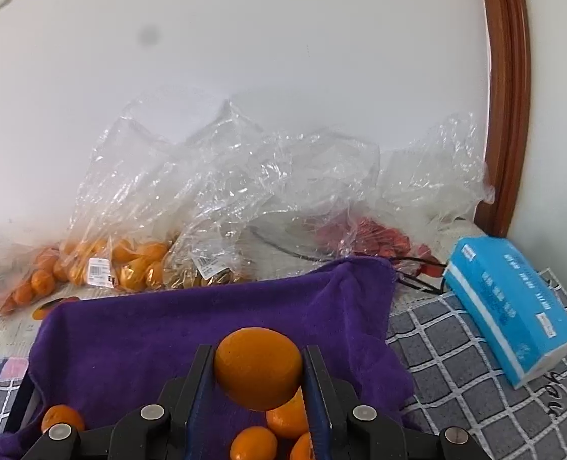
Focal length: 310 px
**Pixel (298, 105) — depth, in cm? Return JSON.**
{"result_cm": 39.7}

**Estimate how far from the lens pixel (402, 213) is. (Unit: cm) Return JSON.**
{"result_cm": 38.9}

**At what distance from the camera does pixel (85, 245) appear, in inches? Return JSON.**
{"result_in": 14.1}

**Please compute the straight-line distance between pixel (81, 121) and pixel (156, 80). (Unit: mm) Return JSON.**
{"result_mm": 122}

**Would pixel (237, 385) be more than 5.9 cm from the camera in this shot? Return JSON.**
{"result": true}

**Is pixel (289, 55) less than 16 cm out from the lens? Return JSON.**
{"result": false}

